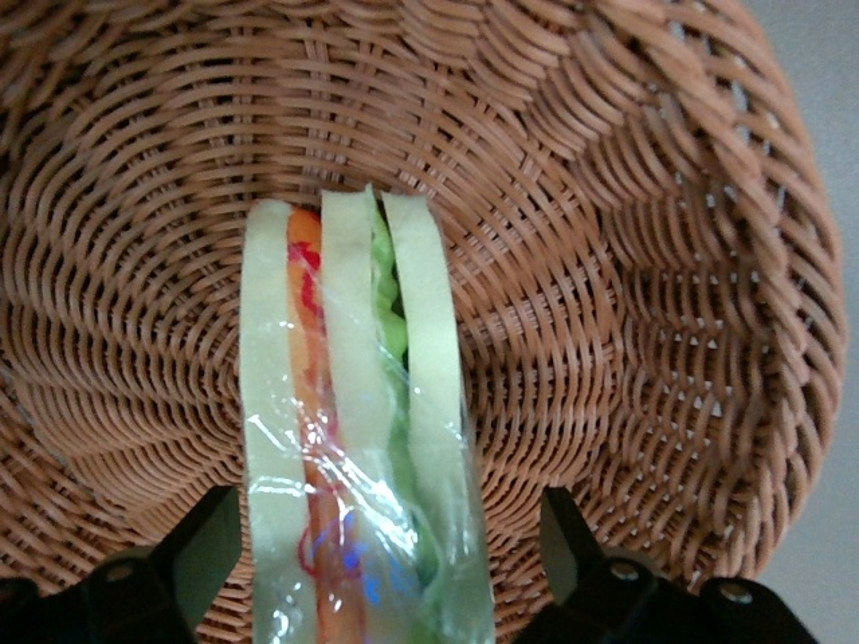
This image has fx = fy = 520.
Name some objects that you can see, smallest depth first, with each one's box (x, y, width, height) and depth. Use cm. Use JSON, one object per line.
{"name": "wrapped toy sandwich", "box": [240, 186, 254, 458], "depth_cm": 10.7}
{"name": "brown wicker basket", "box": [0, 0, 846, 640], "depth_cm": 13.5}

